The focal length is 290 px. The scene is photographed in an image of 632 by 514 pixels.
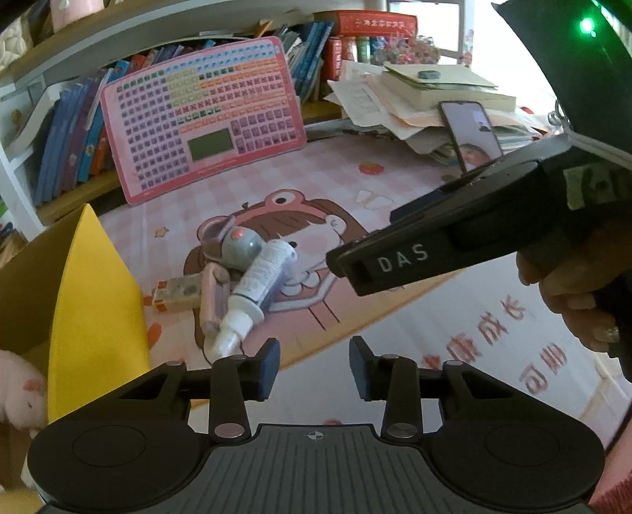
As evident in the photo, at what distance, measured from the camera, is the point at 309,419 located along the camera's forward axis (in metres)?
0.188

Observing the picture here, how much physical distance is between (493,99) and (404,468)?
523mm

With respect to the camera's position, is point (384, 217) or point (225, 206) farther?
point (225, 206)

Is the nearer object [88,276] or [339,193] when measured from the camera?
[88,276]

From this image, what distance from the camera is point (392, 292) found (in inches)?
10.19

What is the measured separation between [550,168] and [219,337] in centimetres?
22.2

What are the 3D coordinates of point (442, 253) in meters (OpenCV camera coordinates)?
(0.044, -0.007, 0.097)

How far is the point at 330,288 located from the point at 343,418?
0.387 feet

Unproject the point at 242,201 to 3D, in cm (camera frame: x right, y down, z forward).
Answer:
(-9.9, -9.5, 37.6)

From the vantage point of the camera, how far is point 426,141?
383mm

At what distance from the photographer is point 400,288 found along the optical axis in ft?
0.857

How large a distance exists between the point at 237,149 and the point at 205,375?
427 mm

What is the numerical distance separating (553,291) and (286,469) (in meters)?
0.130

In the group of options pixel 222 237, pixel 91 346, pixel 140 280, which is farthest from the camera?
pixel 140 280

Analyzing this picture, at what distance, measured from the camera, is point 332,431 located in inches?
2.40

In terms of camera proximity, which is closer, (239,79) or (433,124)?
(433,124)

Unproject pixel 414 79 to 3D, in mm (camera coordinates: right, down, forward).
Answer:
(152, -299, 367)

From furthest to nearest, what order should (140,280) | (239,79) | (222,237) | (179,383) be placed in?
(239,79)
(140,280)
(222,237)
(179,383)

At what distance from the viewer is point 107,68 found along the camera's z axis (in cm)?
31.8

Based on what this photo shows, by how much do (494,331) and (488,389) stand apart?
18.0 cm

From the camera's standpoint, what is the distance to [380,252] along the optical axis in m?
0.112

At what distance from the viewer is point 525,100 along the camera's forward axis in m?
0.765

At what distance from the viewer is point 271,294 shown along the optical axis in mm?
242
